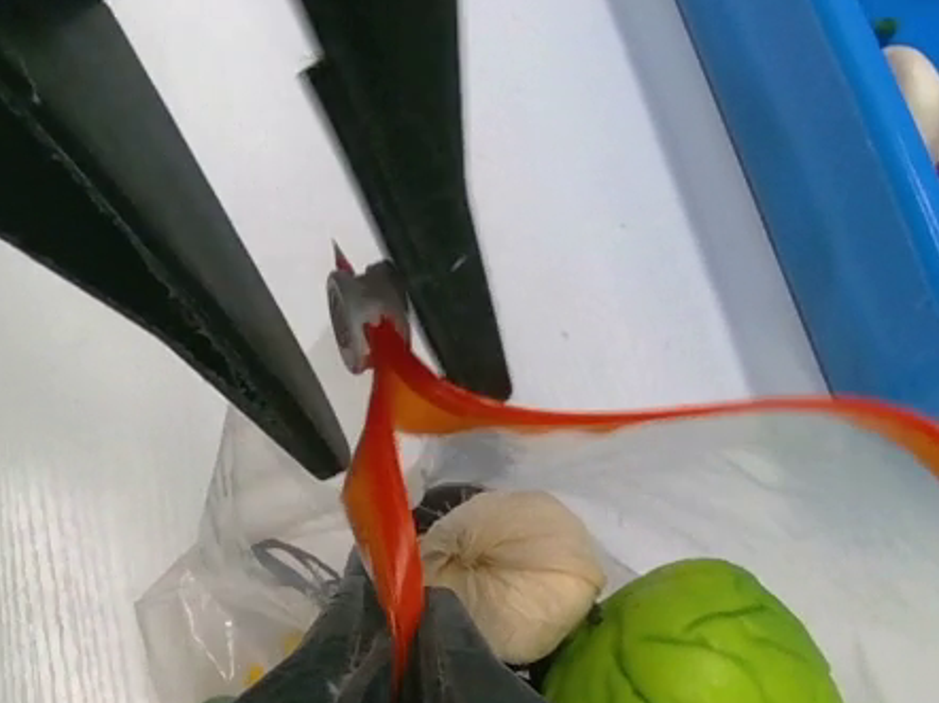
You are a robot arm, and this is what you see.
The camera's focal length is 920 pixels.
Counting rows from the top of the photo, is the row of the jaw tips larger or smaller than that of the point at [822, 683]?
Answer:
The row number is smaller for the jaw tips.
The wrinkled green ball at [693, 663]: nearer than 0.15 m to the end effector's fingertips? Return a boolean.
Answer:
true
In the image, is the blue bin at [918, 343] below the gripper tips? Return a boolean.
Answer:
False.
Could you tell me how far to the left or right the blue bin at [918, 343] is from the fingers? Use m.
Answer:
Approximately 0.198 m to the right.
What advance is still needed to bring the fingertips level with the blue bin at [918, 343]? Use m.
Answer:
0.188 m.
